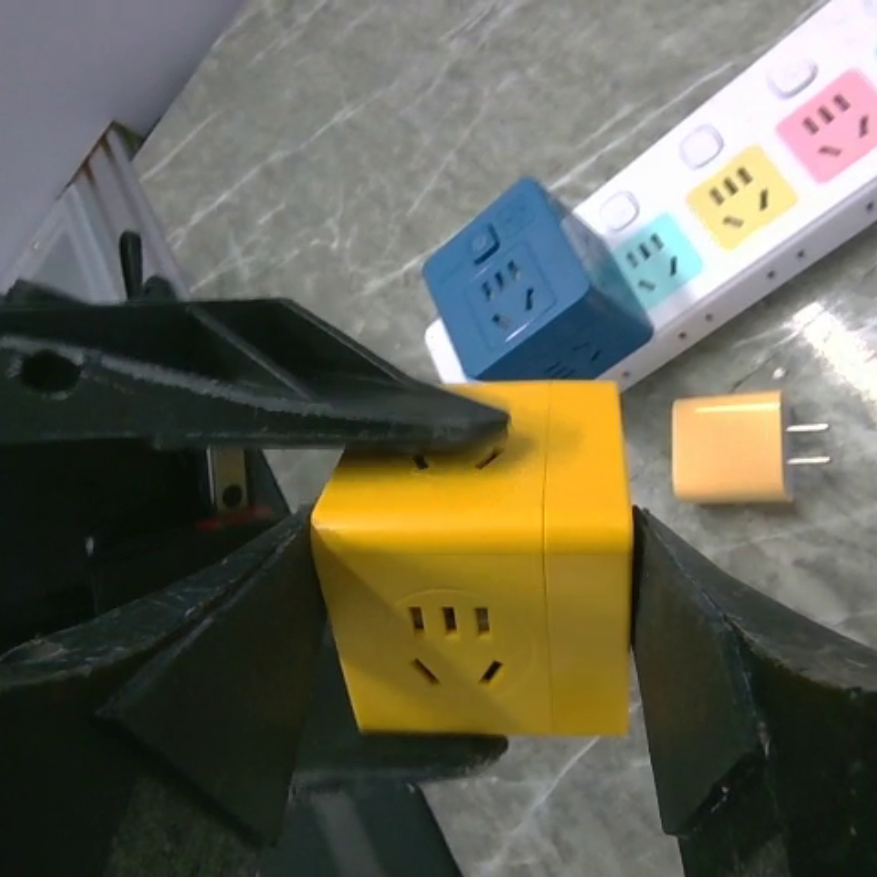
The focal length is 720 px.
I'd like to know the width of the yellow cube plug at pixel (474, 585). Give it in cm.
Side to side, the width of the yellow cube plug at pixel (474, 585) is about 6 cm.
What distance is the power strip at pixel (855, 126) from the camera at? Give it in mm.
The camera is separated from the power strip at pixel (855, 126) by 264 mm.
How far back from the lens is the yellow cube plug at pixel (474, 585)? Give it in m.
The yellow cube plug at pixel (474, 585) appears at a camera distance of 0.13 m.
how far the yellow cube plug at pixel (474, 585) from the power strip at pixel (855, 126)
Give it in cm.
Measured in 3D, the distance from the yellow cube plug at pixel (474, 585) to the power strip at pixel (855, 126) is 24 cm.
